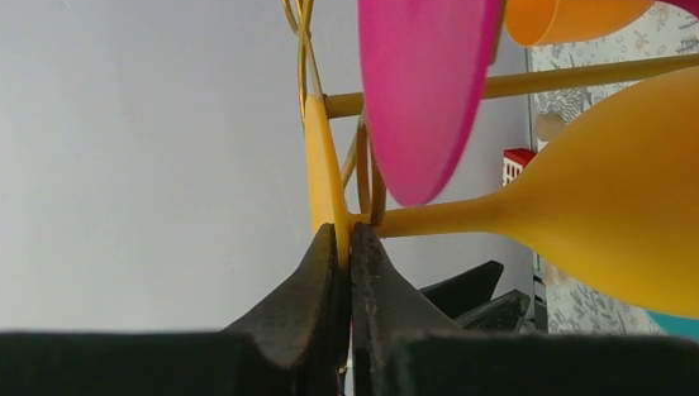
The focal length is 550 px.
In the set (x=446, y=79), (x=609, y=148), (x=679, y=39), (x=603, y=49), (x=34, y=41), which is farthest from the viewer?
(x=34, y=41)

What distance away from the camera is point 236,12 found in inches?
28.16

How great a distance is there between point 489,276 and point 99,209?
0.512 metres

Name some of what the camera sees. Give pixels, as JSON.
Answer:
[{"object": "rack", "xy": [569, 75]}, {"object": "pink glass", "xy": [429, 12]}]

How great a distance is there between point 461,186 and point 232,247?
339 mm

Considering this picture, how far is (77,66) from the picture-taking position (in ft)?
2.269

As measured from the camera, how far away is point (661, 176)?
0.138m

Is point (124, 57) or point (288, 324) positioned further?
point (124, 57)

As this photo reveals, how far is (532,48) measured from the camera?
2.255 feet

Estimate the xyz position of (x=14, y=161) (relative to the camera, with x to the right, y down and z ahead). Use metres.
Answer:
(-0.429, -0.047, 0.695)

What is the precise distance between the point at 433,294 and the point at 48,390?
475mm

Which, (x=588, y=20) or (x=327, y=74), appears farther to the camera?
(x=327, y=74)

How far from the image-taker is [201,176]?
0.737 meters

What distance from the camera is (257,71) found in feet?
2.397

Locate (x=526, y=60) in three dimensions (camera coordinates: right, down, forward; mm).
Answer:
(237, -185, 723)

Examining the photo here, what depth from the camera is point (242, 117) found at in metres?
0.735

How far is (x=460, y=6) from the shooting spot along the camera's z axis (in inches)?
2.74

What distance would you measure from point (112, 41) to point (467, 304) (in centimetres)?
54.7
